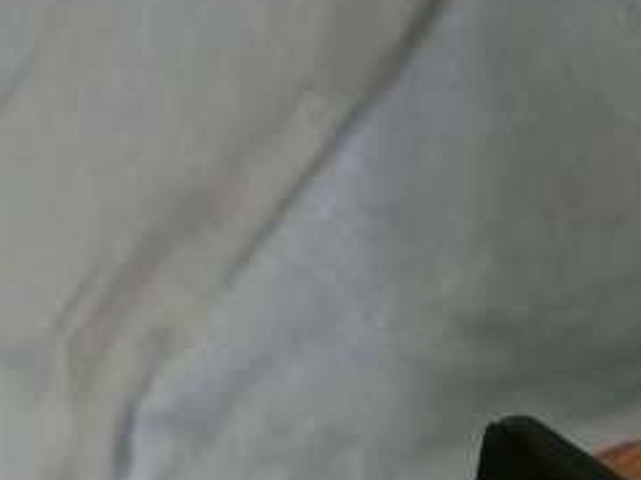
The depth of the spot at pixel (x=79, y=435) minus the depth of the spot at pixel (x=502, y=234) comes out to 7.8 cm.
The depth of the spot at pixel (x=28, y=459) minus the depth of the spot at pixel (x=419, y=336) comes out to 7.6 cm.
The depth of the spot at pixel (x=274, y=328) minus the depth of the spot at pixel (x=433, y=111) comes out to 3.8 cm.
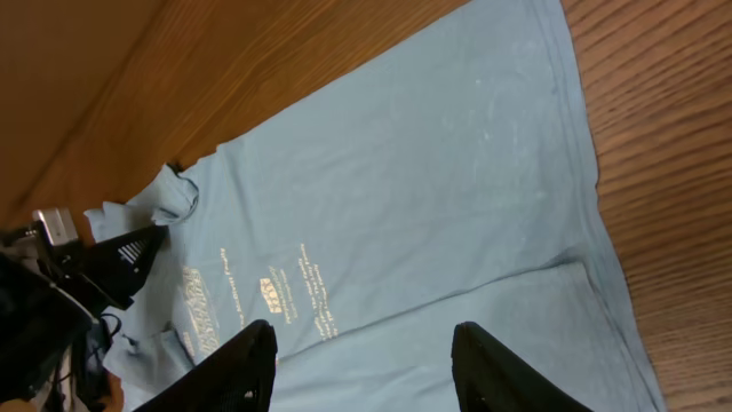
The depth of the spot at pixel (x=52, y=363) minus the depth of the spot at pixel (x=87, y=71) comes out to -12.9 cm.
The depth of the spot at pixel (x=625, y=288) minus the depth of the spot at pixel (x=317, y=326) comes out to -13.6 cm.
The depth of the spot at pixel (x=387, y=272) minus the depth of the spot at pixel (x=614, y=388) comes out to 8.0 cm.
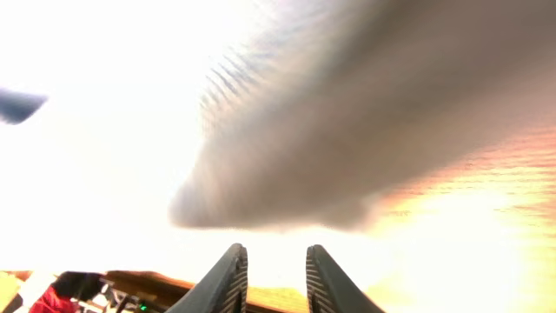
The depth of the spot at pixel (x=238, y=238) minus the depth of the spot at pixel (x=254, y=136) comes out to 6.6 cm.
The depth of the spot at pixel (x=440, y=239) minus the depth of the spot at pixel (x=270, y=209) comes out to -2.5 cm.
